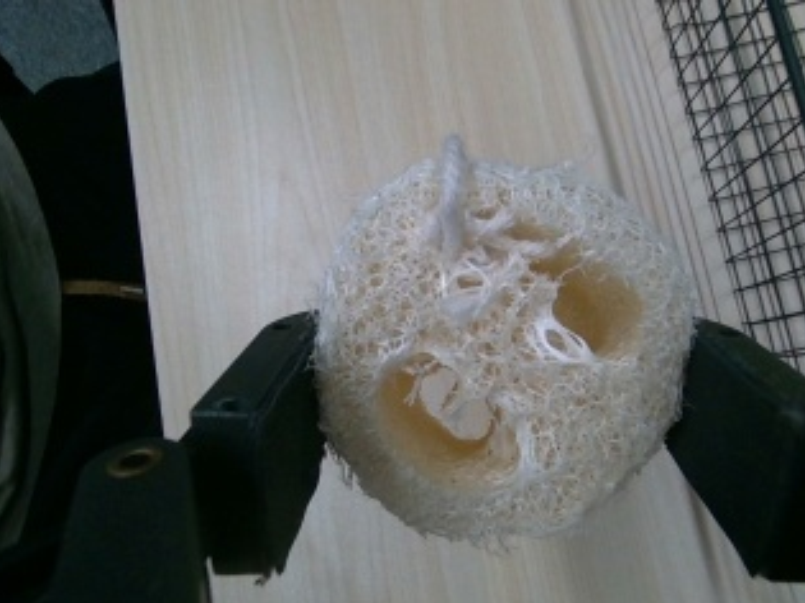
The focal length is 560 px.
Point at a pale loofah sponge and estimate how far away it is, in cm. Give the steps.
Position in the image: (507, 305)
Edge pixels: (449, 536), (550, 168)
Size in pixels = √((550 - 449)² + (536 - 168)²) = 382 px
True size ≈ 5.5 cm
Depth = focal length × true size / size in pixels = 560 × 5.5 / 382 = 8.1 cm
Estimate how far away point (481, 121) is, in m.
0.243
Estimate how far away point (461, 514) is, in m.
0.076
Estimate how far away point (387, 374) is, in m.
0.077
